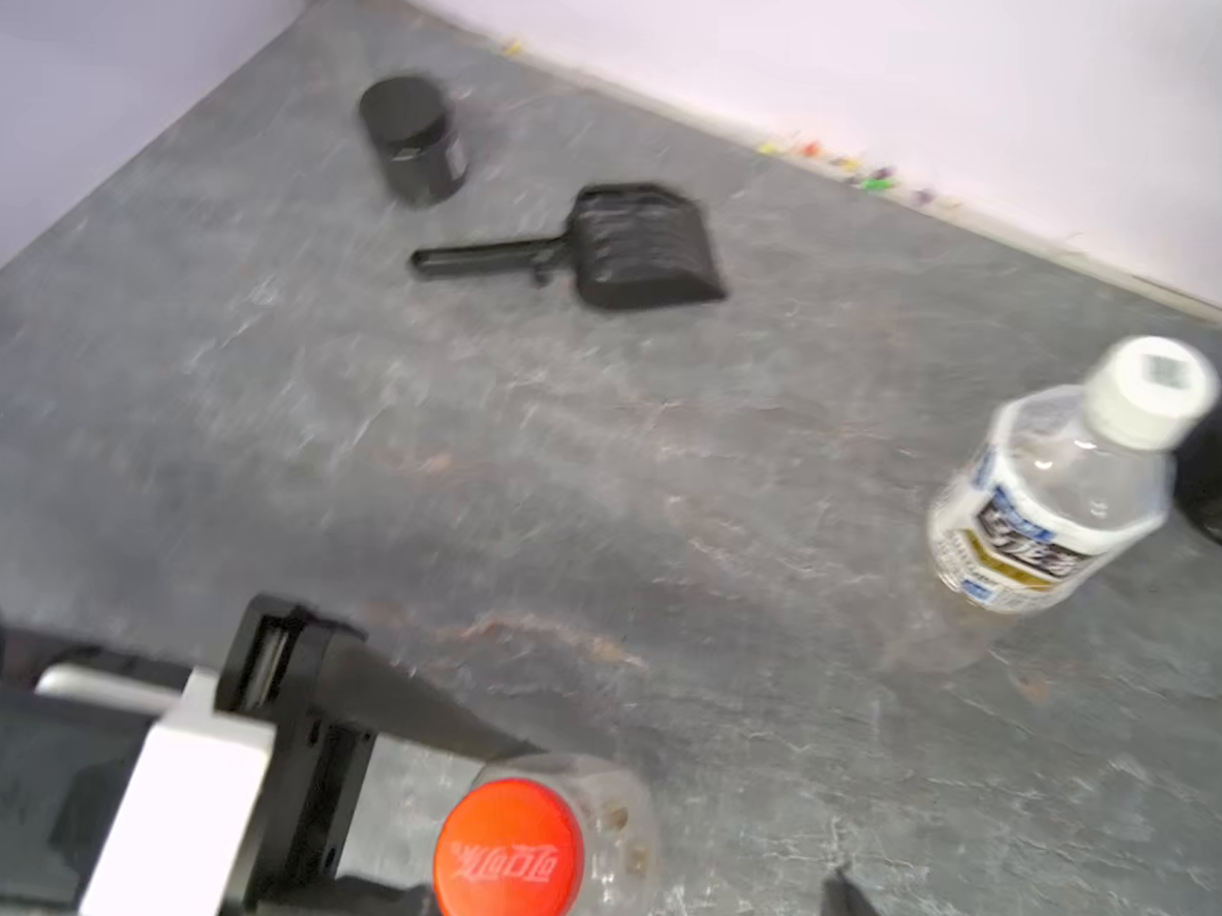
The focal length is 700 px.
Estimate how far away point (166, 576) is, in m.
0.432
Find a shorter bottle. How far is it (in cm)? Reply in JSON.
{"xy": [1064, 489], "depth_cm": 24.4}
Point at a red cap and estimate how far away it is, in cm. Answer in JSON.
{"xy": [512, 851], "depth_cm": 14.6}
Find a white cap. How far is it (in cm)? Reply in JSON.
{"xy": [1153, 382], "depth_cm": 21.7}
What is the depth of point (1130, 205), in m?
0.480
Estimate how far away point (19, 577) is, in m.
0.434
